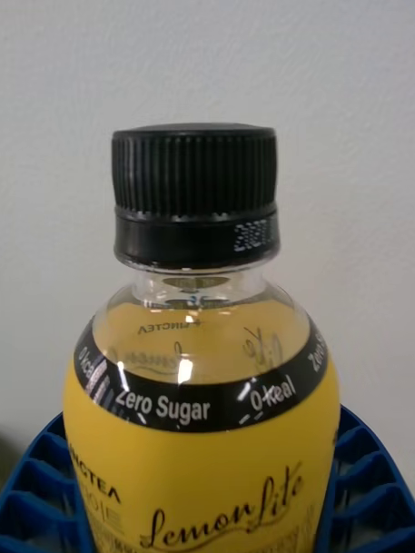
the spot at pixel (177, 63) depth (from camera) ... 5.4 in
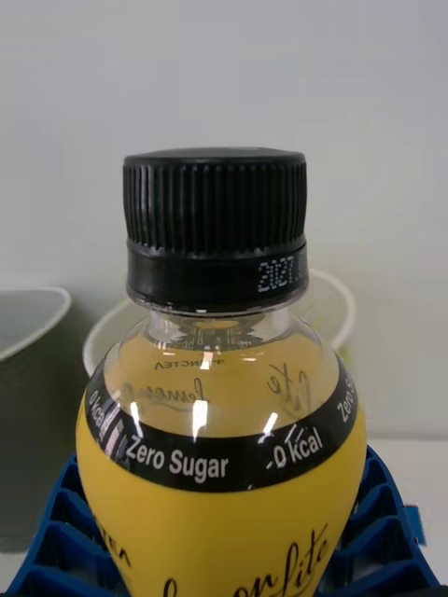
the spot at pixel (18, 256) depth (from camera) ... 16.7 in
